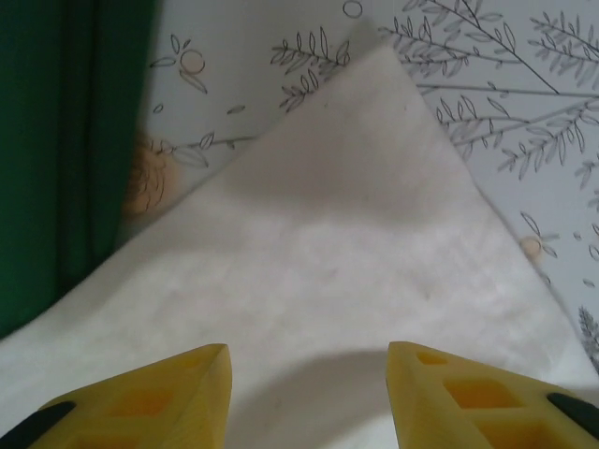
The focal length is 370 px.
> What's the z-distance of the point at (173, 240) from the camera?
About 12.5 centimeters from the camera.
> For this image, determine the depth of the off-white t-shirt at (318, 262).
13.0 centimeters, roughly.
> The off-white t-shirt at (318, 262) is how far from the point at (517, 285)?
I'd say 7.7 centimeters.
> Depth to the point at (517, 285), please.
Somewhere near 13.7 centimeters.
